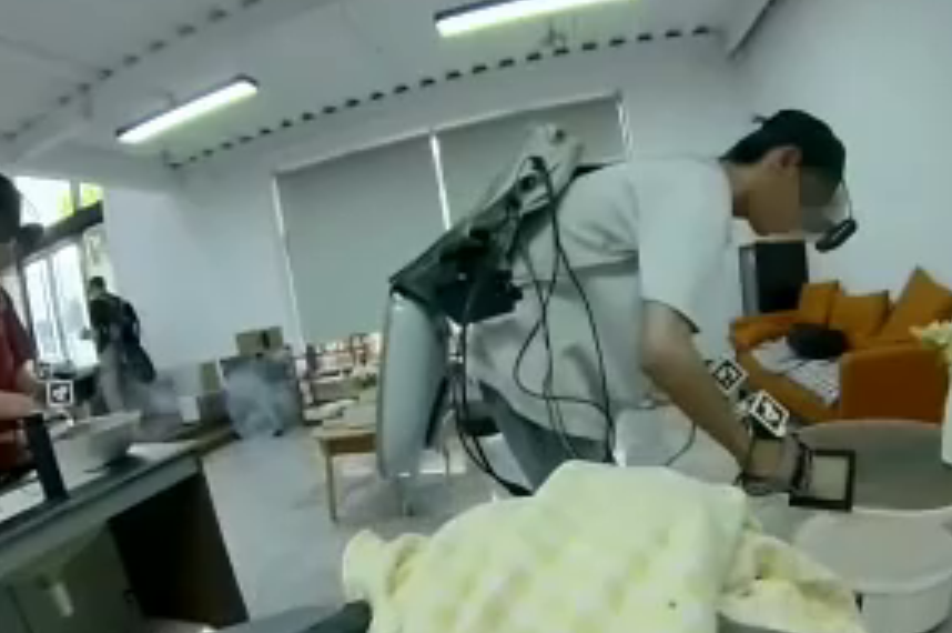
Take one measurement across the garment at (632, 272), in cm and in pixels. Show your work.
Physical size ≈ 54.0 cm
Opposite edges: (522, 415), (716, 165)
Size in the image = sqrt((716 - 522)^2 + (415 - 165)^2) = 316 px
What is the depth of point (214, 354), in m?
5.053
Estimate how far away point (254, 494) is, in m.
2.965
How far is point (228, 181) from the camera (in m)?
4.622
